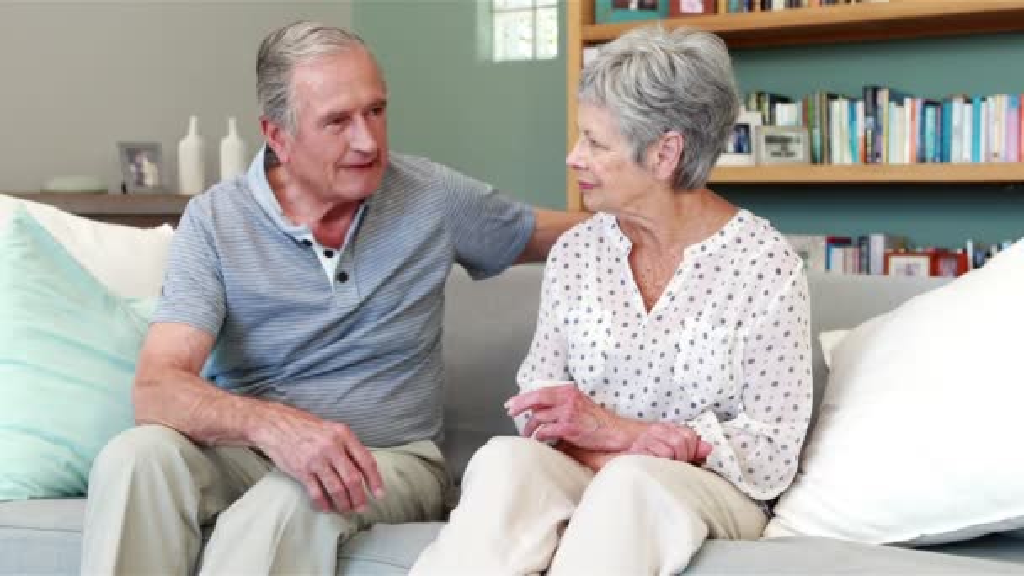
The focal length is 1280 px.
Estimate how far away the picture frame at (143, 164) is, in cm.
405.1
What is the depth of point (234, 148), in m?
4.15
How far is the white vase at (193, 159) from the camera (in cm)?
405.1
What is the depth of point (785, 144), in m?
3.82
